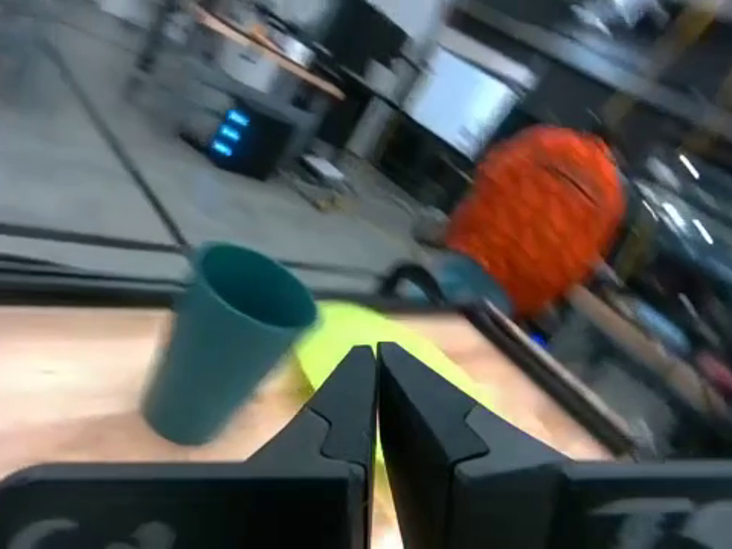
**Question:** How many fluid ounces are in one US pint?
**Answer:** There are 16 US fluid ounces in one US pint.

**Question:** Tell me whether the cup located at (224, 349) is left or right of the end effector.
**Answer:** left

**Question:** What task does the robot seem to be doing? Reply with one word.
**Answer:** Pick-and-place

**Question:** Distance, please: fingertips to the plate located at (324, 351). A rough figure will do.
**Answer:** approx. 14 inches

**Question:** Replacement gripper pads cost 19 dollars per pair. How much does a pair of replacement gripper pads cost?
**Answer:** A pair costs 19 dollars.

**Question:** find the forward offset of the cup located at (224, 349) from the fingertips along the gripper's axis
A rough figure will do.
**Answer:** approx. 5 inches

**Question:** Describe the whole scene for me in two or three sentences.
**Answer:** A black gripper points toward a light wooden tabletop holding a teal cup and a flat lime-green item that looks like a plate. Beyond the table is a blurry indoor workspace with a grey floor, a large rounded orange object and a dark device with blue lights. The view is tilted and somewhat out of focus.

